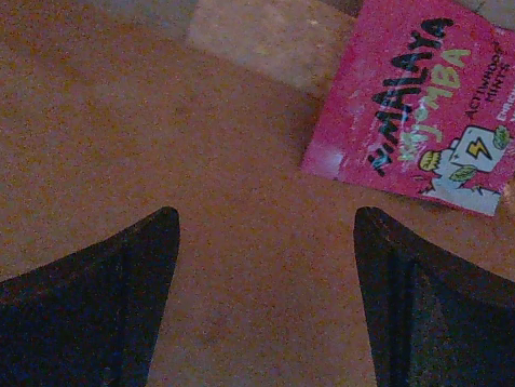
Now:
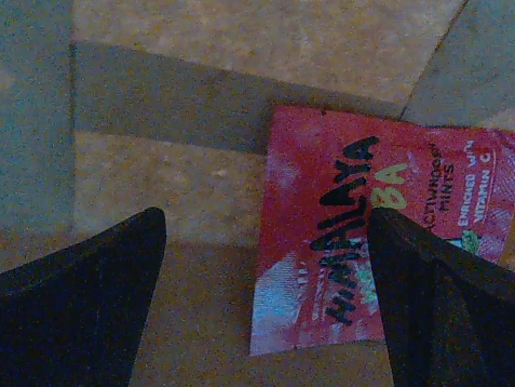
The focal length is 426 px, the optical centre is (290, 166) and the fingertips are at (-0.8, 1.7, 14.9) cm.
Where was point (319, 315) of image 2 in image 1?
[361, 158]
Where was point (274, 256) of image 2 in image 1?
[339, 100]
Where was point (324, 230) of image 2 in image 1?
[386, 88]
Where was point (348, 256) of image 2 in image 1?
[398, 117]
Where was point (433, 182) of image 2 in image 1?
[487, 74]
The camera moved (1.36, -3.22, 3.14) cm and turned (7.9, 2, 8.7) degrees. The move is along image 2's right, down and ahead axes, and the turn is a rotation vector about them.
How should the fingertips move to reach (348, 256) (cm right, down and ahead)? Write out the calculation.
Match in image 1: (398, 117)
Lens distortion: small
With the camera's turn undone = (398, 117) rotated by (-7.9, -2, -8.7) degrees = (377, 162)
Parallax in y = 162 - 256 = -94 px
Pixels from centre = 162 - 166 = -4 px
Depth = (focal length * move down - pixels from centre * move ahead) / parallax = (426 * (-3.22) - (-4) * 3.14) / (-94) = (-1371.72 - (-12.56)) / (-94) = -1359.16 / (-94) = 14.5 cm
Right of the camera = (x - centre x) * depth / focal length = (348 - 290) * 14.5 / 426 = 2.0 cm
Down from the camera = (y - centre y) * depth / focal length = (256 - 166) * 14.5 / 426 = 3.1 cm
Offset = (right, down, depth) - fingertips = (2.0, 3.1, 14.5) - (-0.8, 1.7, 14.9) = (2.8, 1.4, -0.4) cm
If I closed now, would that point be between the fingertips? maybe
